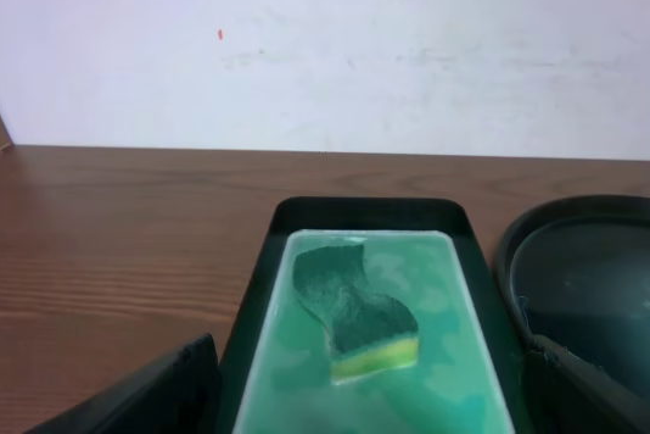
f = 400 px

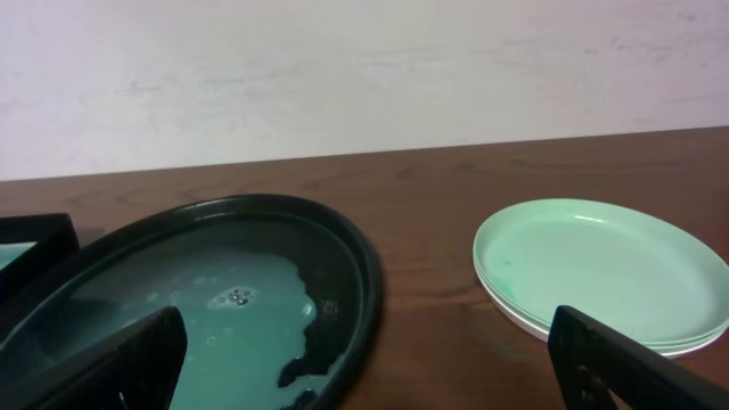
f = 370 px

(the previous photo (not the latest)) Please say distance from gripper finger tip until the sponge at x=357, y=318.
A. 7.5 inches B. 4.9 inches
A

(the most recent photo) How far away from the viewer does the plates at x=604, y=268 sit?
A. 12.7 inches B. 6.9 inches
A

